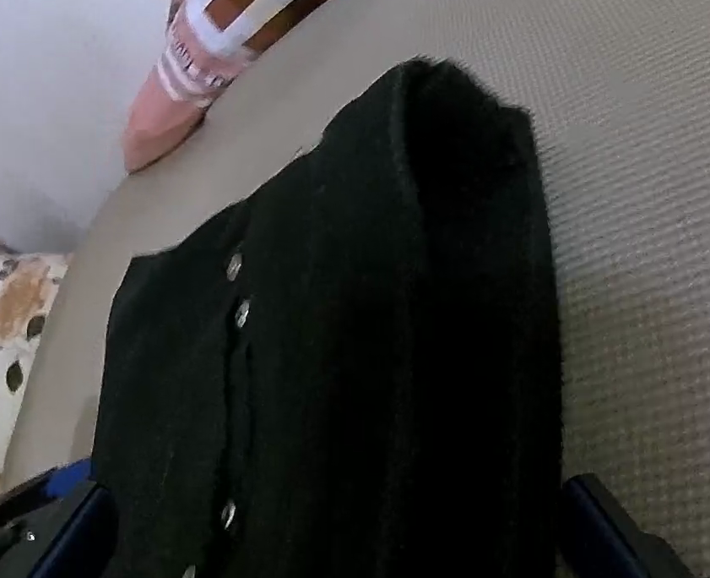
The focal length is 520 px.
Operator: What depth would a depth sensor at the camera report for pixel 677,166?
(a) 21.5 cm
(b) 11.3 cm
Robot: (b)
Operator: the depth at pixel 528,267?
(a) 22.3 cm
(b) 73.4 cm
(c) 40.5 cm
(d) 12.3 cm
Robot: (d)
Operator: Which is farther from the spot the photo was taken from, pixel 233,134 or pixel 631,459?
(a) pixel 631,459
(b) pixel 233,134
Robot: (b)
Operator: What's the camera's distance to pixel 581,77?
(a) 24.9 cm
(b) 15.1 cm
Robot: (b)
